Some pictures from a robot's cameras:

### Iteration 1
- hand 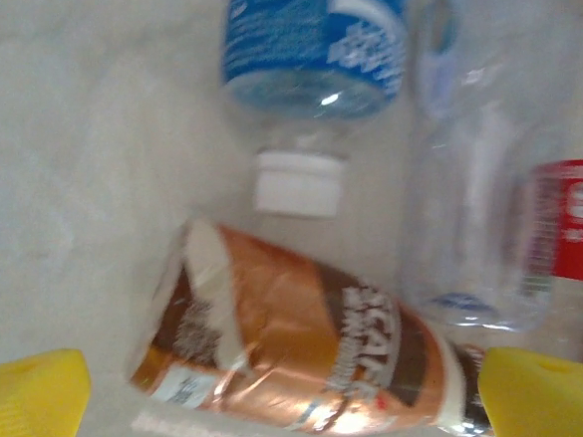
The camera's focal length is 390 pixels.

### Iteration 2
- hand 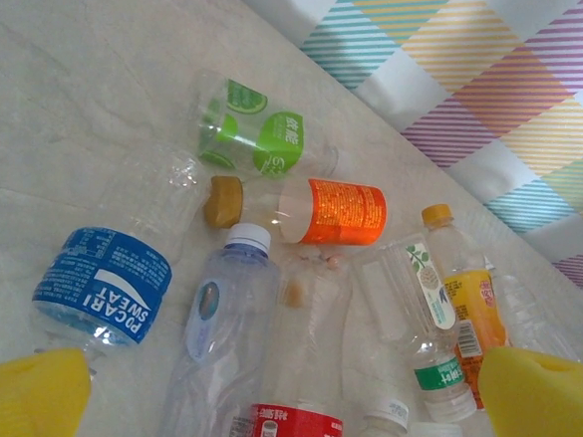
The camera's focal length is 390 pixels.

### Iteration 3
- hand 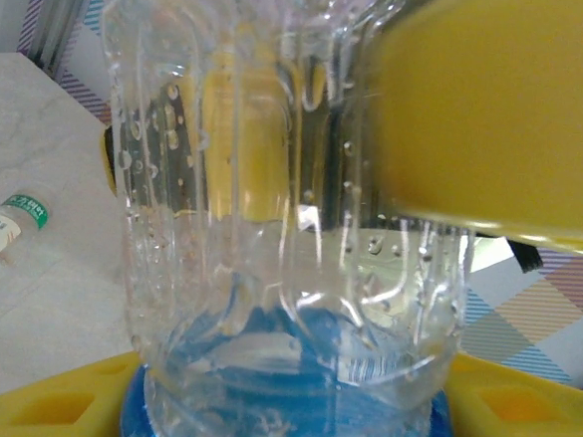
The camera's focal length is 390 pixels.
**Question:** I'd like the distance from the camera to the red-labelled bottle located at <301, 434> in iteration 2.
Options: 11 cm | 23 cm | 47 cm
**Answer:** 23 cm

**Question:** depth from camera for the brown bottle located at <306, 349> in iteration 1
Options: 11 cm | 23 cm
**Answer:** 11 cm

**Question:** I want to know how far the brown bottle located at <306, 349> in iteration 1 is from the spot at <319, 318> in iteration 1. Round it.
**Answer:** 1 cm

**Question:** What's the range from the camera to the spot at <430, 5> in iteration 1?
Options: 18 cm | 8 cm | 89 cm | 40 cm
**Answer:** 18 cm

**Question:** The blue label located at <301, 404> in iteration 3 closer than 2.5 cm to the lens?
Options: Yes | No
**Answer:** No

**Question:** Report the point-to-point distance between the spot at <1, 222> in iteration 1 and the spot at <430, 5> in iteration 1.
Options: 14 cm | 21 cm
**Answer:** 21 cm

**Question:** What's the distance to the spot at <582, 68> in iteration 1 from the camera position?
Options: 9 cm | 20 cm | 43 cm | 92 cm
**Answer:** 20 cm

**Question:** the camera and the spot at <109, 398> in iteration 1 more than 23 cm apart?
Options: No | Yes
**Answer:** No

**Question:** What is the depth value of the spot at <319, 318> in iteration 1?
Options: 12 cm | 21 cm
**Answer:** 12 cm

